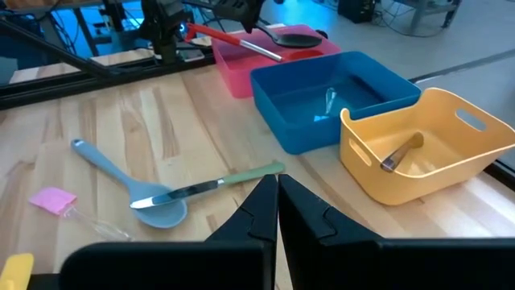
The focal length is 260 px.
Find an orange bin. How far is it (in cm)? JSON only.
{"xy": [469, 137], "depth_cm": 38.6}
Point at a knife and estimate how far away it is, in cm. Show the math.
Location: (231, 177)
Endpoints: (130, 207), (284, 165)
Size in pixels = sqrt((284 - 130)^2 + (207 - 165)^2) = 160 px
Real size: about 21.8 cm
Depth = focal length * real size / size in pixels = 260 * 21.8 / 160 = 35.4 cm
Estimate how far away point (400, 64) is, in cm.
237.9
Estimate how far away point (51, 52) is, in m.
0.504
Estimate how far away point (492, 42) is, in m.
2.672
